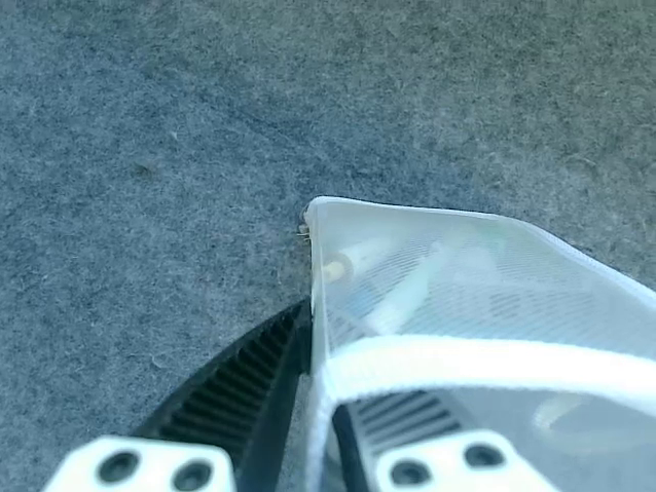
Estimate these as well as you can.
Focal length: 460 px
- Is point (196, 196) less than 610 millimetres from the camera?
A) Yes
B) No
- A
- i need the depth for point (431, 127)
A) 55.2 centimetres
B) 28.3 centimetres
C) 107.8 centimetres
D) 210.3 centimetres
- B
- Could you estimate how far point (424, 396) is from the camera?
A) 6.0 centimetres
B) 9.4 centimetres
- B
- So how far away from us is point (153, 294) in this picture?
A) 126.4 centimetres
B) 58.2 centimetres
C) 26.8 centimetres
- C
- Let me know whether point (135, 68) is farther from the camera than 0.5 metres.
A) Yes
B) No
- B
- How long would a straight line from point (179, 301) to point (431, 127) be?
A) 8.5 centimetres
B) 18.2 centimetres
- B
